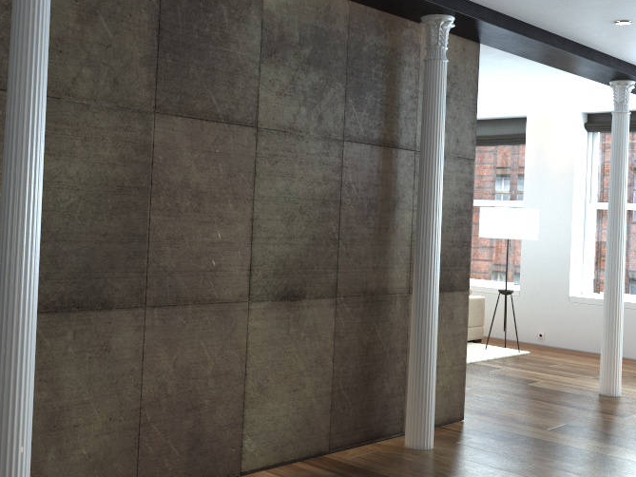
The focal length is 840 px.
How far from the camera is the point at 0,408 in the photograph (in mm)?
3498

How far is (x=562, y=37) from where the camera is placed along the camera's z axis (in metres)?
6.54

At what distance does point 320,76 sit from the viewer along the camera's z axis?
5200 mm

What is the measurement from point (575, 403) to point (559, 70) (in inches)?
120

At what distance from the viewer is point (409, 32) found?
5.83m

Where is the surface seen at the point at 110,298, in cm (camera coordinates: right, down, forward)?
(-103, 30, 418)

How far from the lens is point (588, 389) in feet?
26.6

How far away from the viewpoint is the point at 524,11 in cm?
582

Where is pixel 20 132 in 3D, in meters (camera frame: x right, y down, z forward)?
(-1.24, -0.44, 3.48)

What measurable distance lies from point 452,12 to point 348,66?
80cm

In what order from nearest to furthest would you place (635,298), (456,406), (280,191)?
1. (280,191)
2. (456,406)
3. (635,298)

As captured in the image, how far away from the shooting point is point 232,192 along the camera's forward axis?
4.72 metres

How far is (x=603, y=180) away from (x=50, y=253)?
27.7 feet

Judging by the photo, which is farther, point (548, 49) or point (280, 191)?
point (548, 49)

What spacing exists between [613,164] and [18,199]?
591 centimetres

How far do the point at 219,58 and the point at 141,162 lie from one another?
2.56 ft

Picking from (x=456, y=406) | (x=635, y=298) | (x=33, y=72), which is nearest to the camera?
(x=33, y=72)

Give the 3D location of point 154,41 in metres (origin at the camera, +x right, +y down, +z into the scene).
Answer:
(-0.84, -1.02, 4.28)

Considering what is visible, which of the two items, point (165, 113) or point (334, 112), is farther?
point (334, 112)

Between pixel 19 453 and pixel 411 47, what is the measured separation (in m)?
3.74

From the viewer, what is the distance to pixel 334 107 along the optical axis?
530 centimetres

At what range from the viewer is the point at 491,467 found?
533cm

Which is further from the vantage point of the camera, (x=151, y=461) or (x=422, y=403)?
(x=422, y=403)
